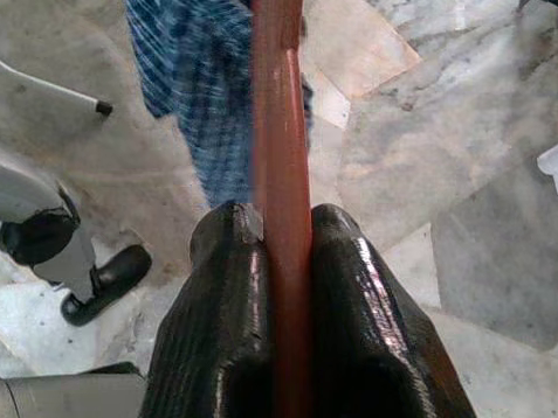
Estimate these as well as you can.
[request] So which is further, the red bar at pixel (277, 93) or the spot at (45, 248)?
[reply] the spot at (45, 248)
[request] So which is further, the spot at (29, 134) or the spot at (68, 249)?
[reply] the spot at (29, 134)
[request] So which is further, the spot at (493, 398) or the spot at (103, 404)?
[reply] the spot at (493, 398)
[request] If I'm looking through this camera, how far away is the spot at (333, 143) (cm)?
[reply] 91.6 cm
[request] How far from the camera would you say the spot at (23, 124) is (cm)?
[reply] 92.8 cm
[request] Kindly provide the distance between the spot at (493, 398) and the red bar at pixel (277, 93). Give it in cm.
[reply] 82.0 cm
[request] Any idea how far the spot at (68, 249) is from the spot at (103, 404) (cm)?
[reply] 21.5 cm
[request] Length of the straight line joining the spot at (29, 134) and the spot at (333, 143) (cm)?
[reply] 60.0 cm
